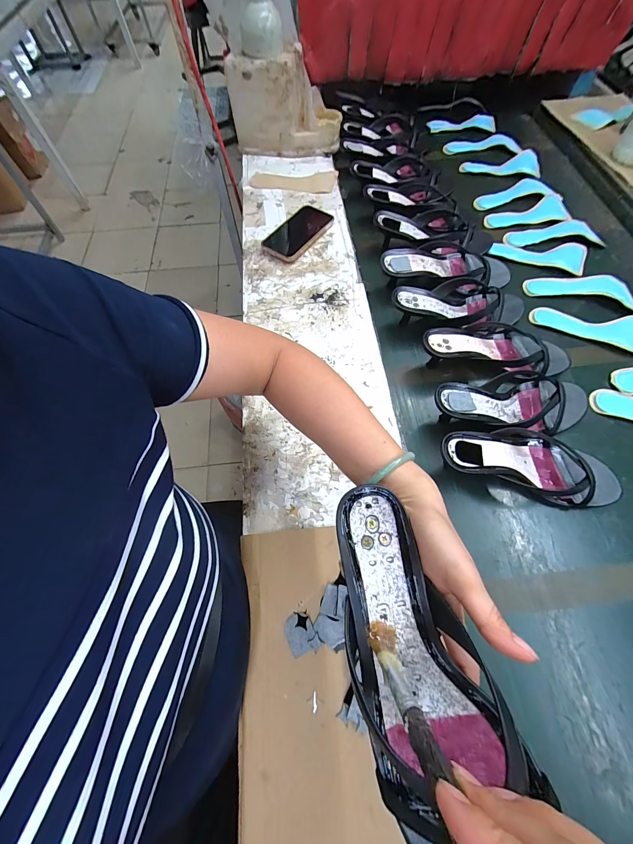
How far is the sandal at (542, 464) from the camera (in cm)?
42.8
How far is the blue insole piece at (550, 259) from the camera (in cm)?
67.7
